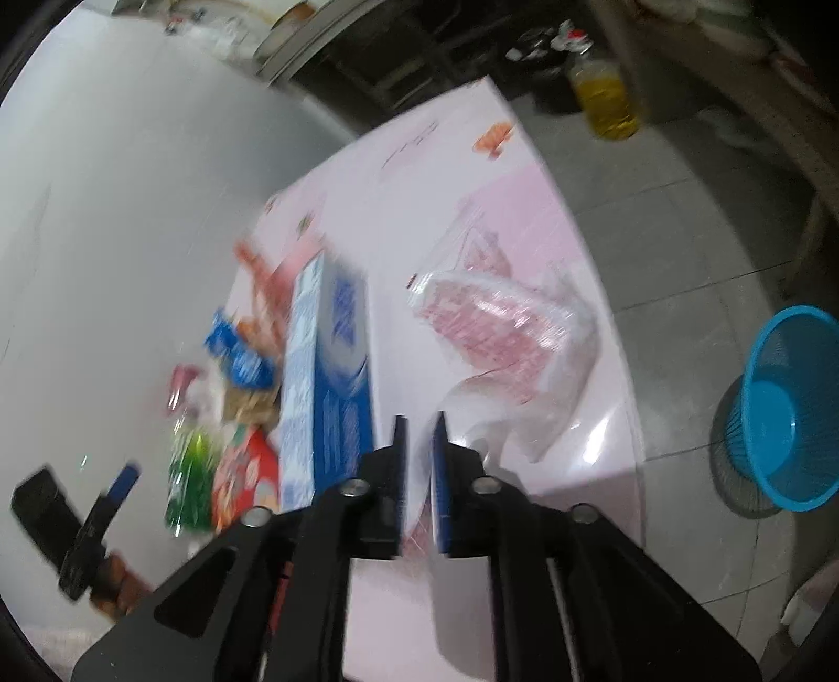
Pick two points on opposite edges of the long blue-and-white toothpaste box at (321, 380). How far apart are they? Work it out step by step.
Real size ~ 5.8 cm
Opposite edges: (282, 382), (370, 378)
Apparent size = sqrt((370 - 282)**2 + (382 - 378)**2) = 88 px
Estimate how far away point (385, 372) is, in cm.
21.1
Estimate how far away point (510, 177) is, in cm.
20.4
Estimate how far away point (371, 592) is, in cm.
15.0
